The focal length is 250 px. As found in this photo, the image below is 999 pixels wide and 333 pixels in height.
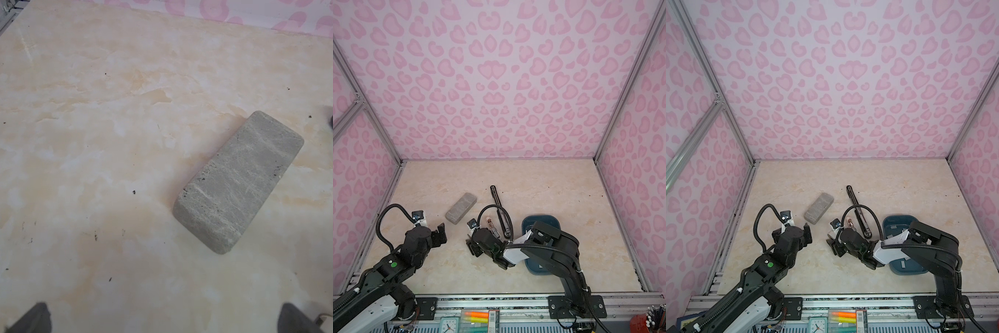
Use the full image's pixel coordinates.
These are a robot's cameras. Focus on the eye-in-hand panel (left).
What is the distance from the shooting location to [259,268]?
0.232 m

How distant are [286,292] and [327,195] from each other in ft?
0.408

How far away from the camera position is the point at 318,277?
0.764 feet

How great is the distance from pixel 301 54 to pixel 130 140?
0.351 meters

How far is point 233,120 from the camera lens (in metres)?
0.337

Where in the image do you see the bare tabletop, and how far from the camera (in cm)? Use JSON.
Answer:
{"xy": [10, 148], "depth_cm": 28.1}

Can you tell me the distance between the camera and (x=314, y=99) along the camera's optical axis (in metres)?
0.378

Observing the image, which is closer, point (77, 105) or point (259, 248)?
point (259, 248)

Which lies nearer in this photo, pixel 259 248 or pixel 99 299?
pixel 99 299

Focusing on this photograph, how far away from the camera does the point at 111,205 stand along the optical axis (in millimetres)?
254

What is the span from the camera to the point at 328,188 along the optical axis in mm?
290

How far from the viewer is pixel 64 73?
360 mm

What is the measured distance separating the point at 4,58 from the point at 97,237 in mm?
306

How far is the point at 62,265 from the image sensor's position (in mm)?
217

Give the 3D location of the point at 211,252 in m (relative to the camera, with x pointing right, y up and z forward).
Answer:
(0.043, -0.078, 0.236)

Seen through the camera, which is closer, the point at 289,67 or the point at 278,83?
the point at 278,83

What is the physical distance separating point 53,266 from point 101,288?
0.157 feet

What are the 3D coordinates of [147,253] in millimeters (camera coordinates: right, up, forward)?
(-19, -77, 230)
